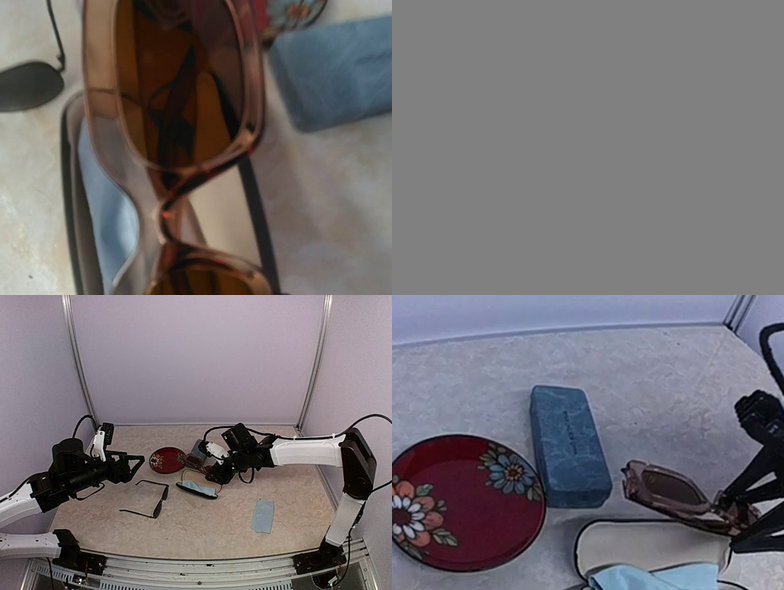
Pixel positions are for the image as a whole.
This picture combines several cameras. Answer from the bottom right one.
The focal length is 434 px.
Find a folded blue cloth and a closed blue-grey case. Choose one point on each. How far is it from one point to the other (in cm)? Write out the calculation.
Folded blue cloth: pixel (653, 582), depth ≈ 37.4 cm
Closed blue-grey case: pixel (569, 445), depth ≈ 44.9 cm
Offset across the image ≈ 14.9 cm
Depth offset = 44.9 - 37.4 = 7.5 cm
Total distance = sqrt(offset across the image^2 + depth offset^2) = sqrt(14.9^2 + 7.5^2) = 16.7 cm
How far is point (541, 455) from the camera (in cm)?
43.8
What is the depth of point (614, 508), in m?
0.453
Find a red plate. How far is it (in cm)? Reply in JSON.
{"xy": [461, 501], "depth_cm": 38.5}
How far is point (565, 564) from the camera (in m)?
0.385
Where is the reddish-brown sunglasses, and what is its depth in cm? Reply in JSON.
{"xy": [672, 490], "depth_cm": 32.4}
